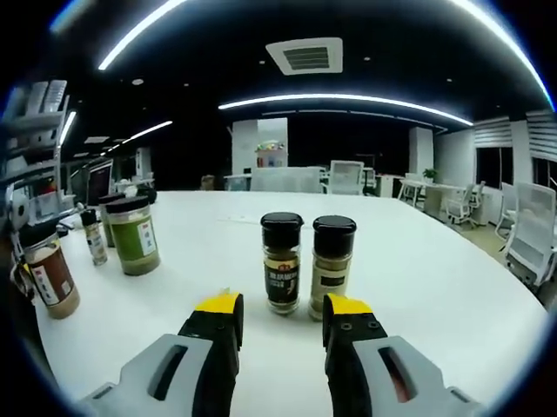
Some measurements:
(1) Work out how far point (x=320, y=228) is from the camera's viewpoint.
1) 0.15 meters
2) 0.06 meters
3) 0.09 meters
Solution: 1
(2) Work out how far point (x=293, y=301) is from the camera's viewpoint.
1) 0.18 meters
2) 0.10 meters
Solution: 1
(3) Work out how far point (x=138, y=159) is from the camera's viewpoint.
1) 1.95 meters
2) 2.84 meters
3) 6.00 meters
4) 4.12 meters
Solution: 4
